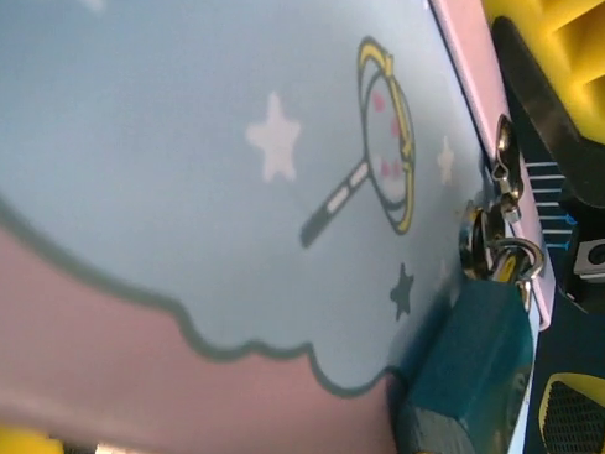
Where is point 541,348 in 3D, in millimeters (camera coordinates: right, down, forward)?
(310, 158, 618)

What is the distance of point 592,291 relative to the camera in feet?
0.373

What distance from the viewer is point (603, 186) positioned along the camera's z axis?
0.083m

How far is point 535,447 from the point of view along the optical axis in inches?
23.82

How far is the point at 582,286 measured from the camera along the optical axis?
116mm

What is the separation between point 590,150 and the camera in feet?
0.265

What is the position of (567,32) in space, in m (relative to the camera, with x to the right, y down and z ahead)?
(0.041, -0.030, 0.073)

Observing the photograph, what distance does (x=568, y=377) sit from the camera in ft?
0.280

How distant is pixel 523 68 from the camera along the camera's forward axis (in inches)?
3.16

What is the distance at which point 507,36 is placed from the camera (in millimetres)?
79
